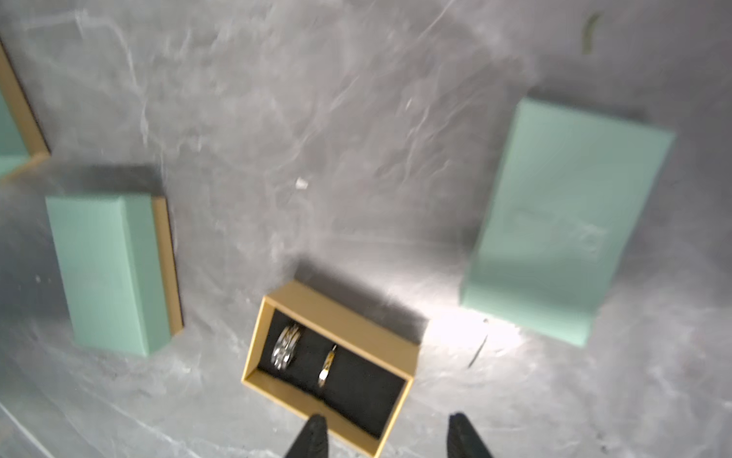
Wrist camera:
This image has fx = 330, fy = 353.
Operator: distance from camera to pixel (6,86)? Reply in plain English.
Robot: The estimated depth of pixel (6,86) from the camera is 7.8 in.
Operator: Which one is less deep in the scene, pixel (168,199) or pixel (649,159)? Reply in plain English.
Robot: From the camera's viewpoint, the closer of pixel (168,199) and pixel (649,159) is pixel (649,159).
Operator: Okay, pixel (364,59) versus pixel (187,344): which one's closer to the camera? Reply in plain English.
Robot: Weighing pixel (364,59) against pixel (187,344) for camera distance, the nearer is pixel (364,59).
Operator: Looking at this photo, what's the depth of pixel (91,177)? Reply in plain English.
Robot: From the look of it, pixel (91,177) is 8.1 in from the camera.
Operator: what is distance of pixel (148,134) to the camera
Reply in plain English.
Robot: In camera coordinates, pixel (148,134) has a depth of 7.4 in.
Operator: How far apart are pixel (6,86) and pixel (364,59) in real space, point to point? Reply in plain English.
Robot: Pixel (364,59) lies at a distance from pixel (6,86) of about 8.2 in.
